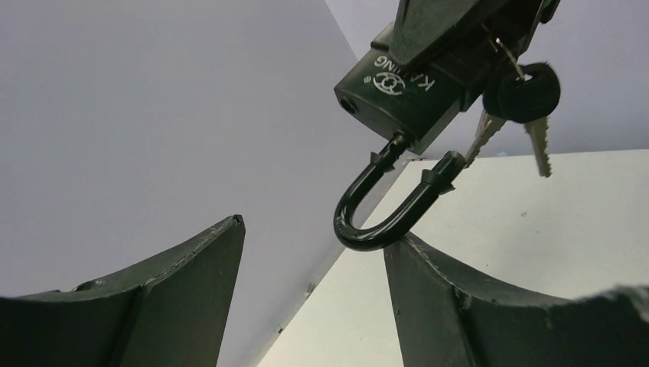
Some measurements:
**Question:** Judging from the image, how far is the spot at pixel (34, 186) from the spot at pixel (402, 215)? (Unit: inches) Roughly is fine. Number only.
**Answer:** 26

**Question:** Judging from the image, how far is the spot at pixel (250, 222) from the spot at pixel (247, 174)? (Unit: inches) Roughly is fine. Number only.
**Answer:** 4

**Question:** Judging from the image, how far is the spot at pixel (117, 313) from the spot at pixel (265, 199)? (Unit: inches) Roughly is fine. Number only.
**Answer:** 28

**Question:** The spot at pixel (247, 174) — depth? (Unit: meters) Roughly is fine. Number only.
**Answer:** 0.75

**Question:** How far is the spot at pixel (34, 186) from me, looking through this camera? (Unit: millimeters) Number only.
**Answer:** 532

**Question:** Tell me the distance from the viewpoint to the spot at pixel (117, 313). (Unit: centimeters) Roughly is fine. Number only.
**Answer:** 6

